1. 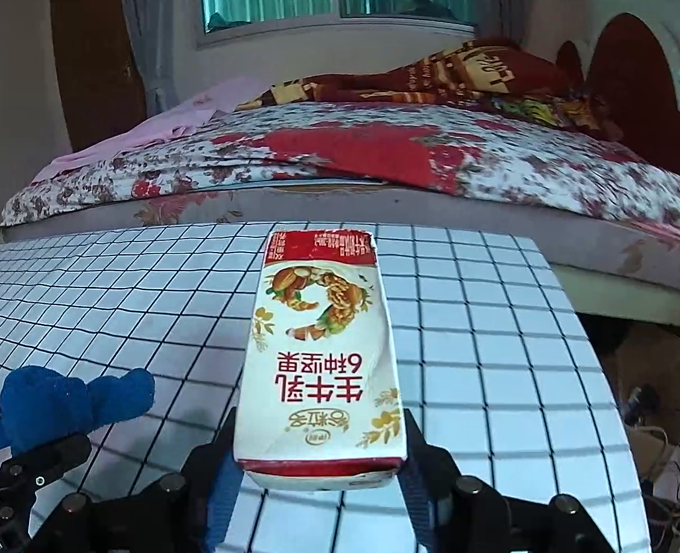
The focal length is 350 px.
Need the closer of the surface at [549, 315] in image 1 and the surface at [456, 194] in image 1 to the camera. the surface at [549, 315] in image 1
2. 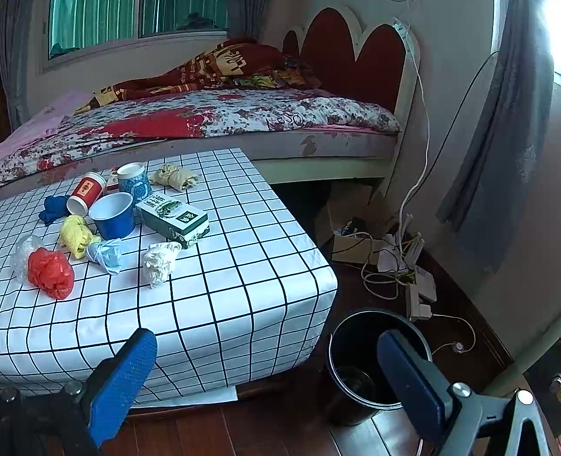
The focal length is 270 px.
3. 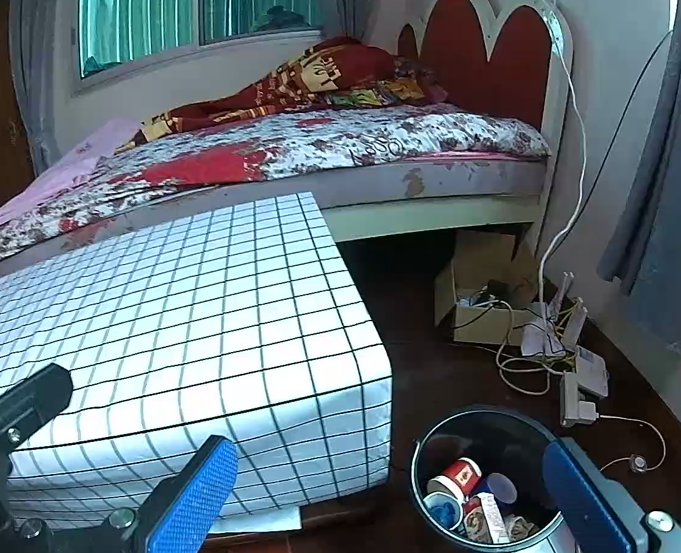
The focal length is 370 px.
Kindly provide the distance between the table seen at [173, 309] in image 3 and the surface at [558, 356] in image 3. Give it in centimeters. 89 centimetres
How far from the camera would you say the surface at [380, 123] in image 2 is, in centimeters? 94 centimetres
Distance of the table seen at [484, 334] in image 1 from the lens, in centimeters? 27 centimetres
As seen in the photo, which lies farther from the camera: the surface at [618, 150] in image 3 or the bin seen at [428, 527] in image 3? the surface at [618, 150] in image 3
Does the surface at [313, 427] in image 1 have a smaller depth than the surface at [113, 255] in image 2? yes
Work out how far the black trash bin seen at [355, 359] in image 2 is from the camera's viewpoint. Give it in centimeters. 64 centimetres
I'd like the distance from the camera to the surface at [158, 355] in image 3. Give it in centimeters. 39 centimetres
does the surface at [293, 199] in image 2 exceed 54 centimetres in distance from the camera yes
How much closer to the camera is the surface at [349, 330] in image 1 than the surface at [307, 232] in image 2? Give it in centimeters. 104 centimetres
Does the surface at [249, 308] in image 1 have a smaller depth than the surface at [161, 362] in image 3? yes
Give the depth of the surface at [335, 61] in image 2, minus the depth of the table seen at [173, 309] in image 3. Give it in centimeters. 81 centimetres
